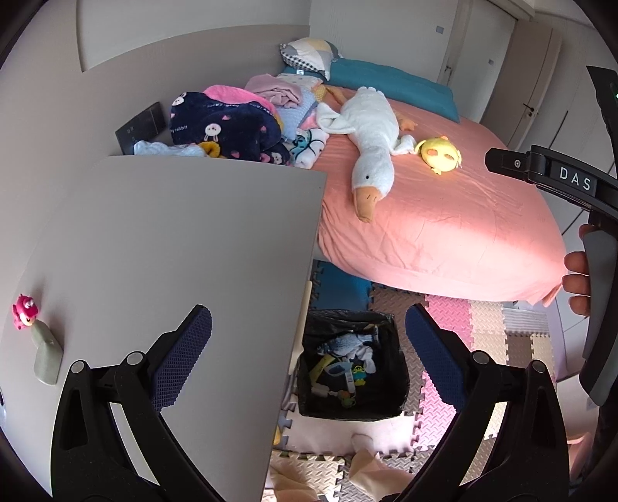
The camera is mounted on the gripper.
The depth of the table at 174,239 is 25.3 centimetres.
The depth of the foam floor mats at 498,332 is 94.7 centimetres.
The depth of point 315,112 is 89.7 centimetres.
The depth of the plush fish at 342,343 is 84.8 centimetres.
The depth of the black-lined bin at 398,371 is 67.8 centimetres.
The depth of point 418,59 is 188.3 centimetres.
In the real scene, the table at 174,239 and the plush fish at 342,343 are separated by 75.8 centimetres, point to point.
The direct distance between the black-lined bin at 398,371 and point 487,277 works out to 61.0 centimetres.
